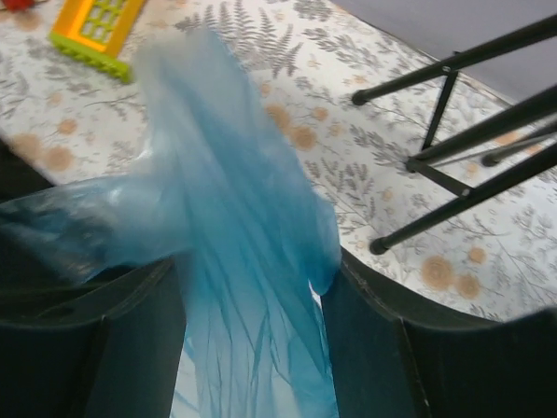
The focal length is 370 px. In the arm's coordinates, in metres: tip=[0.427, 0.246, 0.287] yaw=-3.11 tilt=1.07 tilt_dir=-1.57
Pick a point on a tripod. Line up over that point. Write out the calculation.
Tripod: at (536, 107)
Where the gripper would land: (242, 262)
Gap right in the picture ≈ 0.199 m
Gap up in the picture ≈ 0.103 m
Picture right, in the arm's axes = (cos(yaw), sin(yaw)) = (cos(-3.11), sin(-3.11)) = (-1.000, -0.032)
Picture up, in the arm's axes = (-sin(yaw), cos(yaw)) = (0.032, -1.000)
Move = gap right * picture right + gap up * picture up = 0.199 * (-1.000, -0.032) + 0.103 * (0.032, -1.000) = (-0.196, -0.109) m
Target = tip + move = (0.427, 0.246) + (-0.196, -0.109) = (0.231, 0.137) m
Length of the move = sqrt((-0.196)^2 + (-0.109)^2) = 0.224 m
Lined up before the move (within 0.02 m)? 0.224 >= 0.02, so no
